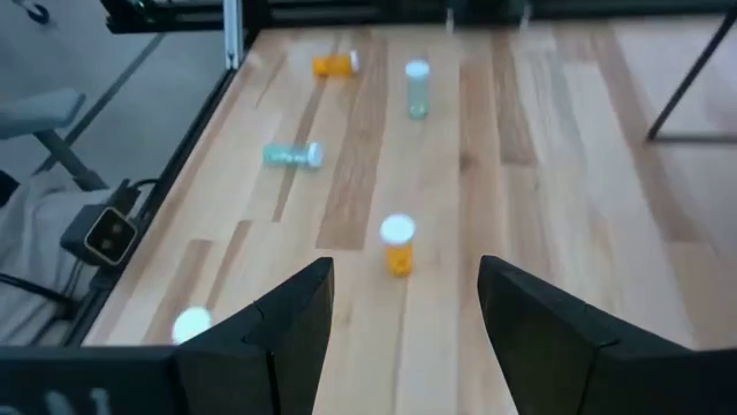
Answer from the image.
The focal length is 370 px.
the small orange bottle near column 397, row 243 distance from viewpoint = 28.0 centimeters
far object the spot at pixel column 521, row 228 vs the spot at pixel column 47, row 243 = the spot at pixel column 47, row 243
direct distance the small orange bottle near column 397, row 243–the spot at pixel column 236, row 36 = 44.4 centimeters
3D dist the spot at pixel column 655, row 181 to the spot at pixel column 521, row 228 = 14.8 centimeters
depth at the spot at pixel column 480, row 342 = 28.9 centimeters
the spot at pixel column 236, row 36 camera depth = 54.5 centimeters
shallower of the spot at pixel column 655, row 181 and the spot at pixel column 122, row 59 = the spot at pixel column 655, row 181
